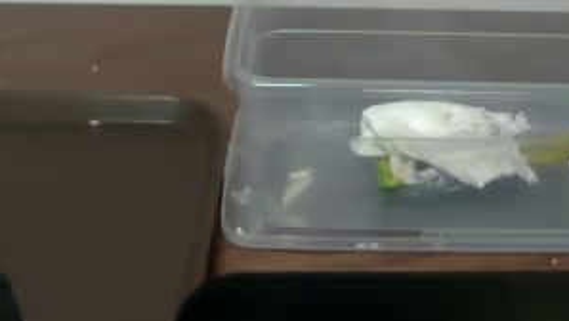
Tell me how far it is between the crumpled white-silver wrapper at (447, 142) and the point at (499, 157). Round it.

The real-world distance between the crumpled white-silver wrapper at (447, 142) and the point at (499, 157) is approximately 3 cm.

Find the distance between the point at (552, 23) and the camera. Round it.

From the viewpoint of this photo, the point at (552, 23) is 41 cm away.

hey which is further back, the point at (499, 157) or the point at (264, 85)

Of the point at (499, 157) and the point at (264, 85), the one farther from the camera is the point at (499, 157).

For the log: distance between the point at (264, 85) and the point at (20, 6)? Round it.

The straight-line distance between the point at (264, 85) and the point at (20, 6) is 41 cm.

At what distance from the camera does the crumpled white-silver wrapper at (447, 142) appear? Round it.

The crumpled white-silver wrapper at (447, 142) is at a depth of 35 cm.

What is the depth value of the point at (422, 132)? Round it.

The distance between the lens and the point at (422, 132) is 38 cm.

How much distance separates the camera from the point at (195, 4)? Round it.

The depth of the point at (195, 4) is 60 cm.

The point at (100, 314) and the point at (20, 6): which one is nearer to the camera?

When the point at (100, 314) and the point at (20, 6) are compared by distance to the camera, the closer is the point at (100, 314).

